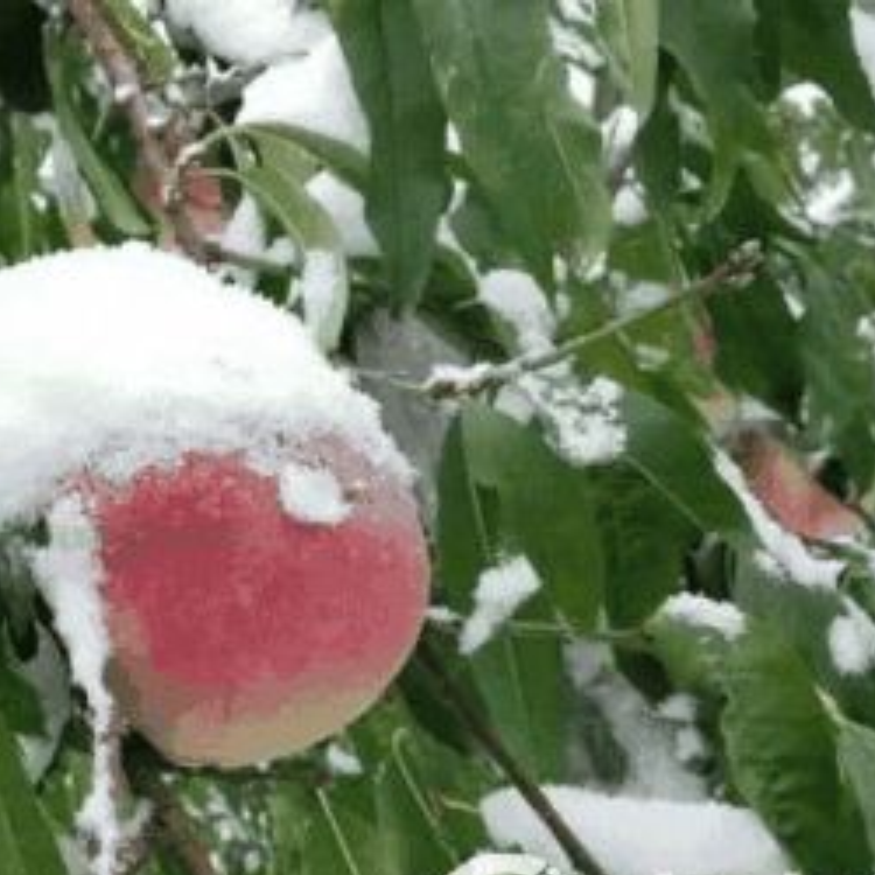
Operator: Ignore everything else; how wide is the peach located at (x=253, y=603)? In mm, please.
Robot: 72
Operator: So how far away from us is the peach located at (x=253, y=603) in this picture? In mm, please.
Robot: 763
